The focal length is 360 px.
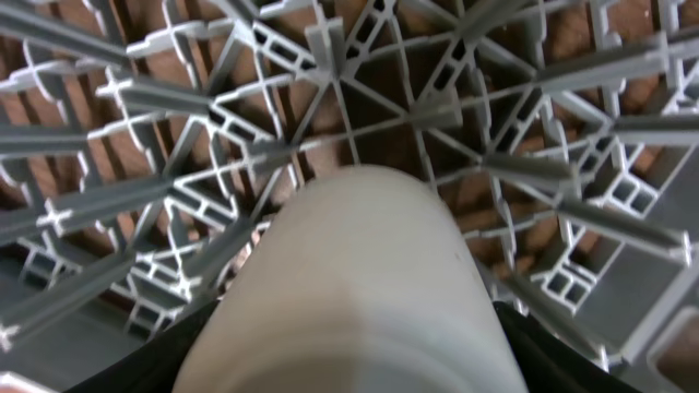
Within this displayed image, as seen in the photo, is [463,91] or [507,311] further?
[463,91]

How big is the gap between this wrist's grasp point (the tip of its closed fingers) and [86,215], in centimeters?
11.5

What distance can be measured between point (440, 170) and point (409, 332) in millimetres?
167

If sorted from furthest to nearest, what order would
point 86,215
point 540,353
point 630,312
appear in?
point 630,312 → point 86,215 → point 540,353

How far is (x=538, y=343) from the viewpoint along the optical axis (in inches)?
2.80

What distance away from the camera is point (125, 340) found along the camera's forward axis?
215 mm

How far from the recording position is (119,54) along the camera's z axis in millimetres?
188

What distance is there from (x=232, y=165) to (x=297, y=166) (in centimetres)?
3.8

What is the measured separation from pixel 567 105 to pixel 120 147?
26.3 centimetres

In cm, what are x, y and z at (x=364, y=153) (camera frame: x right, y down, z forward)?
(0.7, -2.6, 21.1)

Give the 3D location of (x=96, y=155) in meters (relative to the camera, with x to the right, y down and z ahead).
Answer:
(-0.154, -0.025, 0.212)

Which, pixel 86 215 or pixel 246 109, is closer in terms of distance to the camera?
pixel 86 215

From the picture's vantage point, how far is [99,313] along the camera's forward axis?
0.222 meters

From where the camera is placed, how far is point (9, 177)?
0.631 ft

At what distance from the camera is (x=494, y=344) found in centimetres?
6.3

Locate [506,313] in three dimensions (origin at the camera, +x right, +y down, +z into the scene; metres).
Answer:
(0.037, 0.028, 0.085)

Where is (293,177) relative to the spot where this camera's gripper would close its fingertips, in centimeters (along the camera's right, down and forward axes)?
(-3.4, -4.5, 11.4)

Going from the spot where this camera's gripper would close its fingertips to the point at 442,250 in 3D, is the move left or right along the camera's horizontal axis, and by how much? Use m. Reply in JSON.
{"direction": "right", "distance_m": 0.019}

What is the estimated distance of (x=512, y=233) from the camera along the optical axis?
0.664ft

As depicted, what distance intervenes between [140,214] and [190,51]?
10.2cm

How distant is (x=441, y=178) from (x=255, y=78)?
4.73 inches

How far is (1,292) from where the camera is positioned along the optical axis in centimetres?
20.2

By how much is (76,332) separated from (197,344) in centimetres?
19.3

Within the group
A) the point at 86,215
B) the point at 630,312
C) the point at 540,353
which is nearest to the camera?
the point at 540,353

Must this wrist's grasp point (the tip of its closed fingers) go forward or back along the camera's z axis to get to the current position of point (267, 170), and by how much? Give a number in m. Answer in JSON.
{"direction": "forward", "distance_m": 0.107}

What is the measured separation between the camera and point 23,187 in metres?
0.199

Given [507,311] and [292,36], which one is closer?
[507,311]
